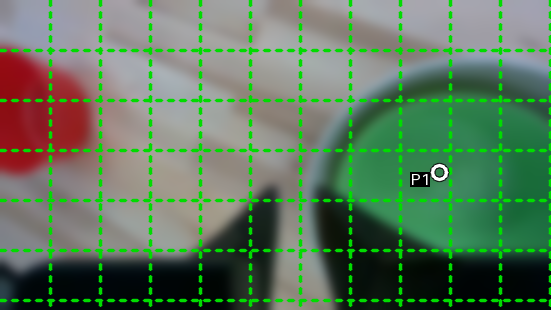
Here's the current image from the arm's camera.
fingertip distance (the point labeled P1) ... 129 mm
